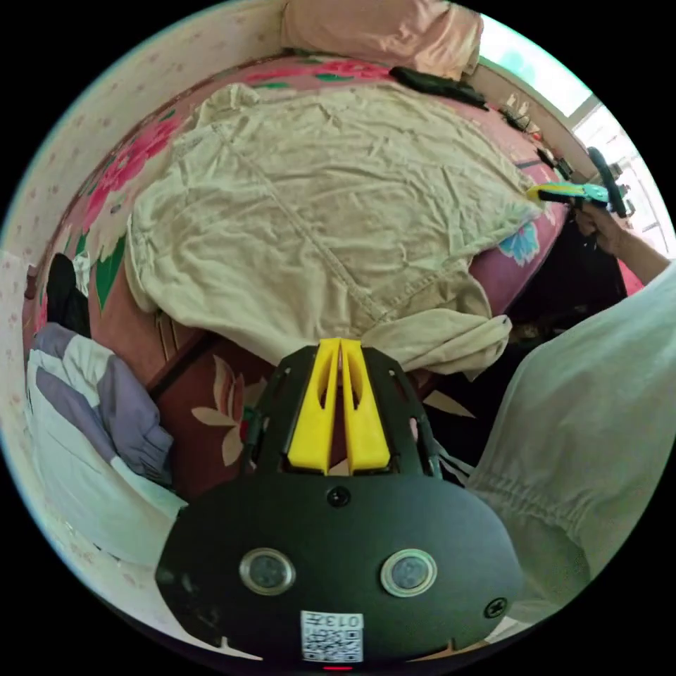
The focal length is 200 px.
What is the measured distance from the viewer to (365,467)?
61mm

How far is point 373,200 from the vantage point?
0.226 meters

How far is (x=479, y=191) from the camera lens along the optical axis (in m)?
0.243

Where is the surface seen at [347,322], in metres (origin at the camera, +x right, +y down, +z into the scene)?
(0.008, -0.024, 0.224)

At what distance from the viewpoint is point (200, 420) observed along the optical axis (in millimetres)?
218

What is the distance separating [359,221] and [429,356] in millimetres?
187

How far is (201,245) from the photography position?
205 millimetres

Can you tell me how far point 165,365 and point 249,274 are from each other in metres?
0.182

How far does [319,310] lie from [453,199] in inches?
11.09

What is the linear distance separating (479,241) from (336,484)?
0.320 m

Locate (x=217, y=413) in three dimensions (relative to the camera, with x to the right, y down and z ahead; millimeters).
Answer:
(-161, 92, 221)

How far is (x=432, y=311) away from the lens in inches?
8.48

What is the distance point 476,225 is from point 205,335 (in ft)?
1.423

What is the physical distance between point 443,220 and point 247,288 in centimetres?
28.6

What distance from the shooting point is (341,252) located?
0.224m

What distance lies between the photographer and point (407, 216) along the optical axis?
231mm

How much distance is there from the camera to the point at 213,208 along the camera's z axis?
21.0cm

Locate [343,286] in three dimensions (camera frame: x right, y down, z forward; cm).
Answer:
(0.4, -6.7, 22.4)
